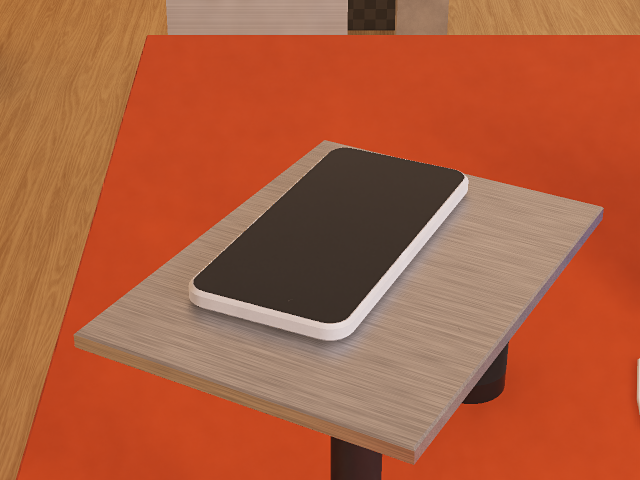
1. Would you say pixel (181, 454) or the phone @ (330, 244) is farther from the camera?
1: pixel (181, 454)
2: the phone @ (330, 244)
1
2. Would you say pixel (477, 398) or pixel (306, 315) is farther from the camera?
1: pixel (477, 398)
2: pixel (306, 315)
1
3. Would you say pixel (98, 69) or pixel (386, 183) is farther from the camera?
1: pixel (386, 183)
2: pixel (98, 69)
2
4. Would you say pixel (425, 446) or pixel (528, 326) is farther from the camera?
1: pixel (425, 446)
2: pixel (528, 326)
2
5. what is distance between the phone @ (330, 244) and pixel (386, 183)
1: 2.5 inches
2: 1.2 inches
1
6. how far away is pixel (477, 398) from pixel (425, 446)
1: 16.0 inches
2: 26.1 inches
1
